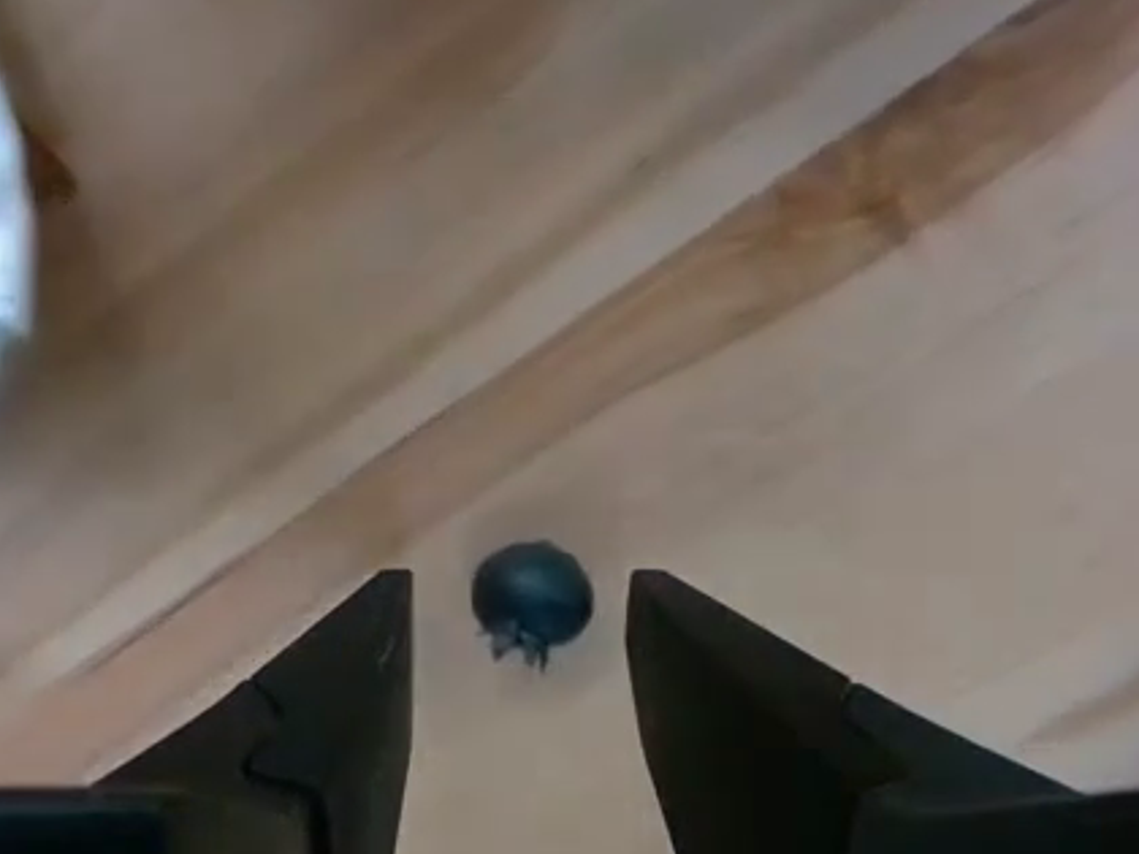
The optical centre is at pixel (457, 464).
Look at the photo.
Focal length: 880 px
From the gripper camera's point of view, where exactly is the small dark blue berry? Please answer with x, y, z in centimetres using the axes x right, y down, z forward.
(1.0, 1.5, 11.2)
